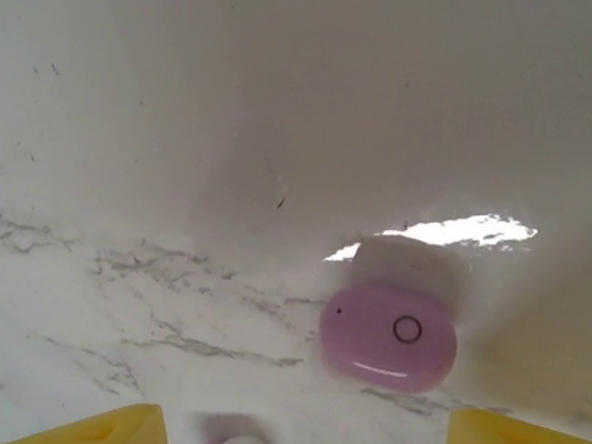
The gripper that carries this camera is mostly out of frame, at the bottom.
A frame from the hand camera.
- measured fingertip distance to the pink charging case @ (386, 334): 2.3cm
